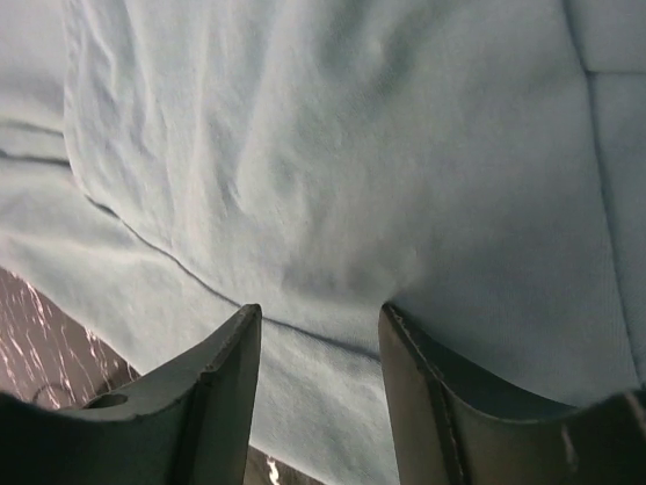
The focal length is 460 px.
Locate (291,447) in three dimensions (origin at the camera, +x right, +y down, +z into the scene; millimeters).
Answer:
(-14, 90, 197)

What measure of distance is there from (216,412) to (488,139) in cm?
8.9

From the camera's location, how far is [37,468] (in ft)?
0.13

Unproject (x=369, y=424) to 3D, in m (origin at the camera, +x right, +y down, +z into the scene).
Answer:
(0.018, 0.070, 0.172)

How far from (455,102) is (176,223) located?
139 mm

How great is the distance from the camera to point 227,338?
0.365 feet

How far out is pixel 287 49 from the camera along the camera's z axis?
138 mm

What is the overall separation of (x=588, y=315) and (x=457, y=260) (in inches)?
1.37

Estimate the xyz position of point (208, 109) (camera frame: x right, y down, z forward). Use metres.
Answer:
(-0.042, -0.049, 0.169)

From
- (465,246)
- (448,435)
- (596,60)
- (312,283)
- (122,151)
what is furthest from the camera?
(122,151)

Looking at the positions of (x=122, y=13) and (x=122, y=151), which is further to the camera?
(x=122, y=151)

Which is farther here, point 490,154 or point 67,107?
point 67,107

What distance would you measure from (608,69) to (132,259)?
224 mm

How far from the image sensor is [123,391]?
0.266ft

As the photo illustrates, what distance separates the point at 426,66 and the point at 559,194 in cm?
4.5

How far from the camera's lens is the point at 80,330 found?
356 millimetres

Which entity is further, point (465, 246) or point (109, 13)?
point (109, 13)

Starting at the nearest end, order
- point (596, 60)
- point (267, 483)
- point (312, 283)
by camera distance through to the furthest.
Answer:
point (596, 60), point (312, 283), point (267, 483)

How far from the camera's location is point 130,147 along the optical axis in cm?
21.0

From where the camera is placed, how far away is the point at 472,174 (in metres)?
0.12

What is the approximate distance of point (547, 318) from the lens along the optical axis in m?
0.12

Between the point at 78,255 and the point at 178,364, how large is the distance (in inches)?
8.56

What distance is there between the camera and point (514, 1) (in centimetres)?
9.9
